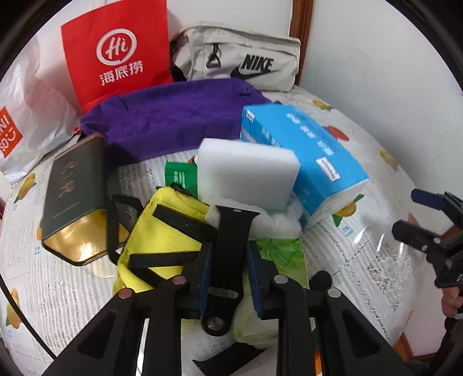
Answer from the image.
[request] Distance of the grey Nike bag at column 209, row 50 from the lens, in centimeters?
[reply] 28.8 cm
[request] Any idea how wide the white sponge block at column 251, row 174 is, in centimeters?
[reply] 4.8 cm
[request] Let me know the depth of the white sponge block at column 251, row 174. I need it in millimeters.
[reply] 134 mm
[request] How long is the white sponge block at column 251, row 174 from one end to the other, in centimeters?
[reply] 7.8 cm
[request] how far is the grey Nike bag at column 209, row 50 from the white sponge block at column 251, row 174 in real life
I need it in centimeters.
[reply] 35.6 cm
